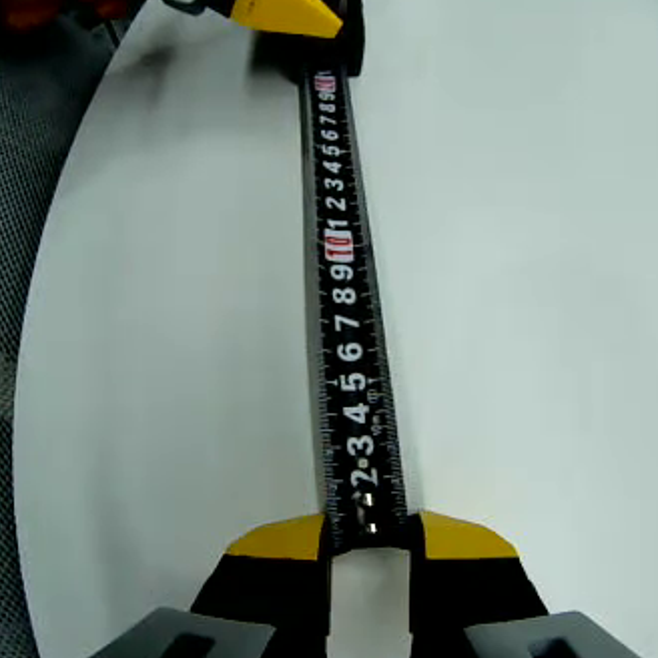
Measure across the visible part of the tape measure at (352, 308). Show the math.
True span ≈ 2.0 cm
Endpoints: (311, 313), (377, 306)
Apparent span = sqrt((377 - 311)^2 + (313 - 306)^2) = 66 px
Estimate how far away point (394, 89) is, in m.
0.20
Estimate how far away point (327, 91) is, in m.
0.18
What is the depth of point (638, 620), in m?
0.10
